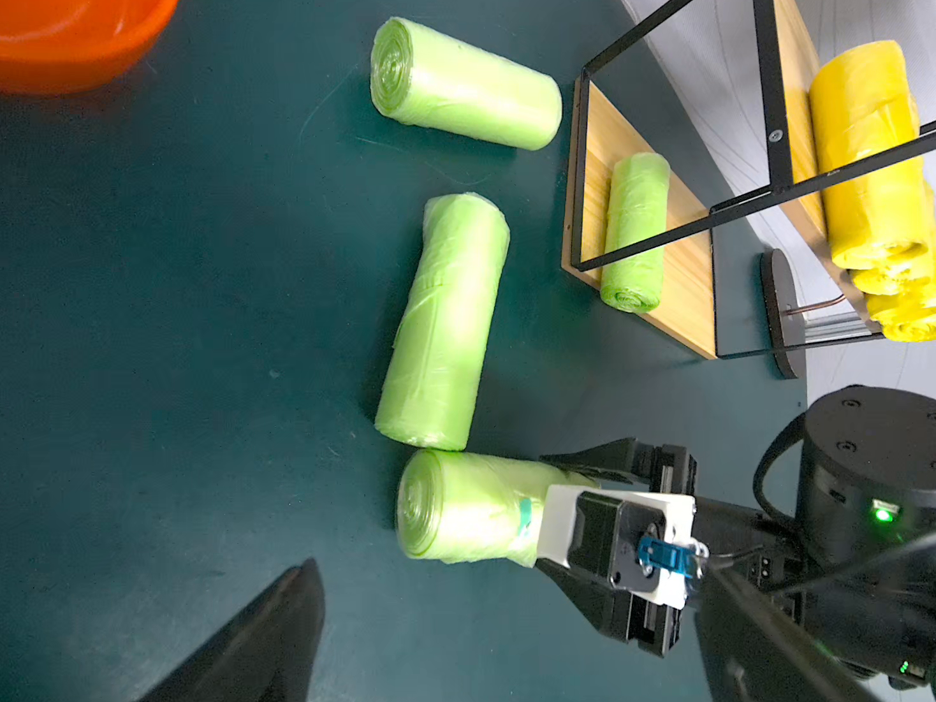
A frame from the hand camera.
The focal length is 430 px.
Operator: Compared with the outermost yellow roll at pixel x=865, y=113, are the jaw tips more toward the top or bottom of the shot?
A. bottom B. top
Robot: A. bottom
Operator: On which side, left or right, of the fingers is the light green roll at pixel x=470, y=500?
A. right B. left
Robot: B. left
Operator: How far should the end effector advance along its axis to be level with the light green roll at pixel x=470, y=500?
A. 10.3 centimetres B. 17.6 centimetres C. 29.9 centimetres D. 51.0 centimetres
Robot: A. 10.3 centimetres
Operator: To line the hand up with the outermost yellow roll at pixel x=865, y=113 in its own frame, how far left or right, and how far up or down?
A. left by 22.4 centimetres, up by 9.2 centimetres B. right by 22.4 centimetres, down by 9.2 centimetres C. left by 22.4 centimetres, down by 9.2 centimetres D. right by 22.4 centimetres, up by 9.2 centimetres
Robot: D. right by 22.4 centimetres, up by 9.2 centimetres
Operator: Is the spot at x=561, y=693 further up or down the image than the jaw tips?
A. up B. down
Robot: B. down
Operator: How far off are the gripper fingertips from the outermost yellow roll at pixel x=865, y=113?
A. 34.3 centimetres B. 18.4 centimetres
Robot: A. 34.3 centimetres
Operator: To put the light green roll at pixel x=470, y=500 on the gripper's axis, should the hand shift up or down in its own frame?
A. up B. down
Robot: B. down
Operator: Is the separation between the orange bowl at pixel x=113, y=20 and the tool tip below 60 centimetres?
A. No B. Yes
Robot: B. Yes
